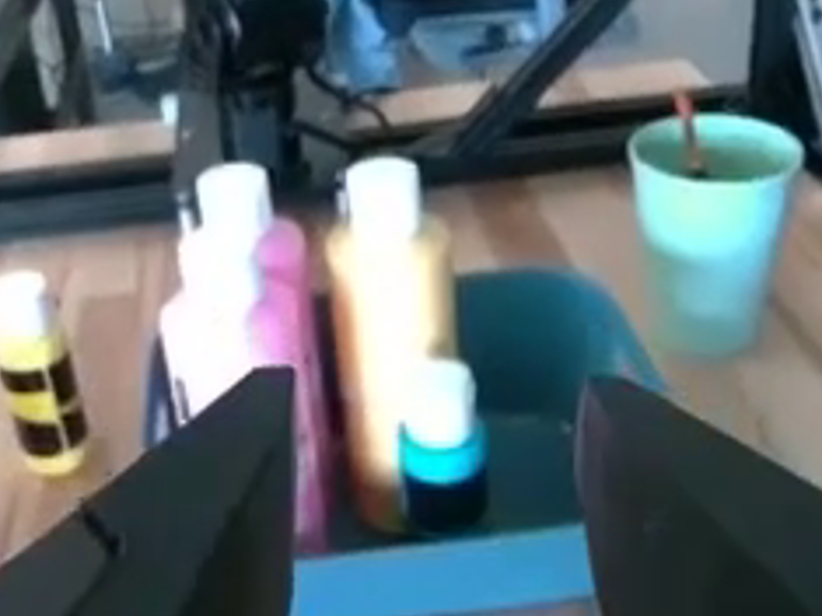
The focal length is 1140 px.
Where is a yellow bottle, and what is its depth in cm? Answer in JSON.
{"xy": [386, 243], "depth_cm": 42.5}
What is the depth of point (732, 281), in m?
0.553
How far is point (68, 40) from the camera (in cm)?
299.6
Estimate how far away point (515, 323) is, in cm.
52.6
